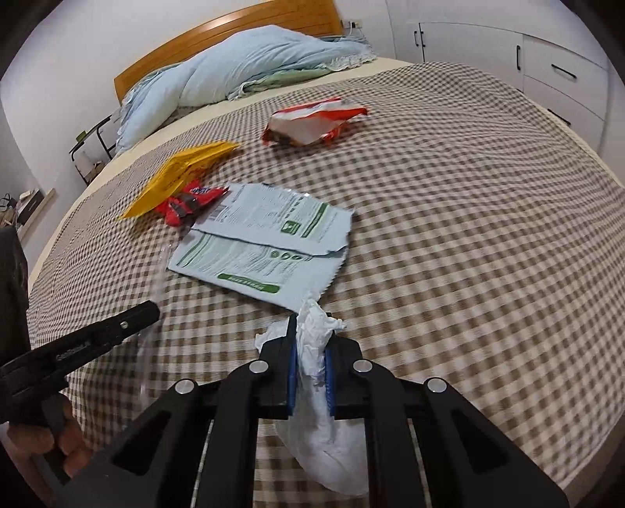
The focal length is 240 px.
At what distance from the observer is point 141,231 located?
263 mm

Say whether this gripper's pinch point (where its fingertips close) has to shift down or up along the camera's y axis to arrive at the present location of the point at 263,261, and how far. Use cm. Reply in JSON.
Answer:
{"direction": "up", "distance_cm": 3.5}

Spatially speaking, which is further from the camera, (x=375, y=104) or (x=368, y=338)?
(x=375, y=104)

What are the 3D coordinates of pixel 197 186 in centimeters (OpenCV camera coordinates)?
(-15.4, -9.8, 29.0)

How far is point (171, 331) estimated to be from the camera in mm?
158

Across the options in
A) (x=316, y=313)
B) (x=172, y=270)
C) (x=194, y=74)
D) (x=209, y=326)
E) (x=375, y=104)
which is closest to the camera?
(x=316, y=313)

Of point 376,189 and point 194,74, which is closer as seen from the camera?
point 376,189

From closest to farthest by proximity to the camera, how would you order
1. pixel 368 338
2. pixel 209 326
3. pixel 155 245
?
pixel 368 338
pixel 209 326
pixel 155 245

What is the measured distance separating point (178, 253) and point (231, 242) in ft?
0.21

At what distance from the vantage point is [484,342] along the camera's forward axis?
10.6 centimetres

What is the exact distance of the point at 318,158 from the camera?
261 millimetres

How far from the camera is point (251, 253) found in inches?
7.44

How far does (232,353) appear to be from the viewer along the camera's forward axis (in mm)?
139

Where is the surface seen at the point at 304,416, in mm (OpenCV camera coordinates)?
(-3, 71, 92)

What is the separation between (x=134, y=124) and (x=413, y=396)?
5.217 feet

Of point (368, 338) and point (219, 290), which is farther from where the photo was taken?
point (219, 290)

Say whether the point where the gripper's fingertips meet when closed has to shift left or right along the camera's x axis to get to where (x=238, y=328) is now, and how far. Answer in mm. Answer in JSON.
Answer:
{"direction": "left", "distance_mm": 49}

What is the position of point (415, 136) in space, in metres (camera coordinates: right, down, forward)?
(0.134, -0.159, 0.262)

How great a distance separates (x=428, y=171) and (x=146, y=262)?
1.028 feet

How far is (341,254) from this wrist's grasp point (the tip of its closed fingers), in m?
0.06

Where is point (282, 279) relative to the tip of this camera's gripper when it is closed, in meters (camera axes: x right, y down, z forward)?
(-0.021, -0.023, 0.035)

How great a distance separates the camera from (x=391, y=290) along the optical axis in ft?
0.47

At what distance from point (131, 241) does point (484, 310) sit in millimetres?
379

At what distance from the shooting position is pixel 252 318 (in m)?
0.15

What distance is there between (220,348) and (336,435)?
0.303 ft

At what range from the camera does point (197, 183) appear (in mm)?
296

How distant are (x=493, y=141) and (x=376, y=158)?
0.18 m
